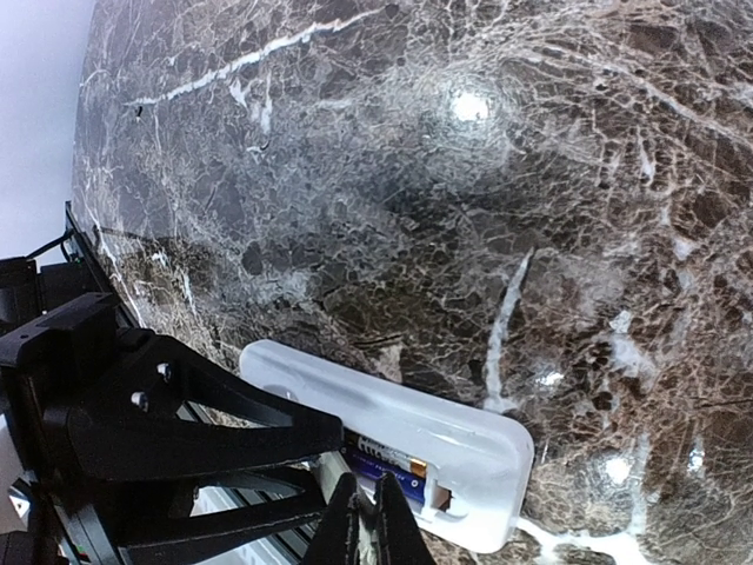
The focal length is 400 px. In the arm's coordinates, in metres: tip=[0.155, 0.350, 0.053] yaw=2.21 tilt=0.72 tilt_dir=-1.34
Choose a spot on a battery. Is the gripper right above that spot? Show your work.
Battery: at (372, 447)
Going straight down, the gripper lands at: (419, 446)
Offset right in the image ≈ -0.018 m
Offset up in the image ≈ -0.008 m
Image right, in the arm's axes = (cos(yaw), sin(yaw)) = (cos(2.21), sin(2.21)) = (-0.597, 0.803)
Image up, in the arm's axes = (-sin(yaw), cos(yaw)) = (-0.803, -0.597)
Move = offset right * image right + offset up * image up = -0.018 * (-0.597, 0.803) + (-0.008) * (-0.803, -0.597) = (0.017, -0.010) m
New position = tip + move = (0.155, 0.350) + (0.017, -0.010) = (0.172, 0.340) m
Length of the move = sqrt(0.017^2 + (-0.010)^2) = 0.01972 m
Lined up (within 0.02 m)? 0.01972 < 0.02, so yes
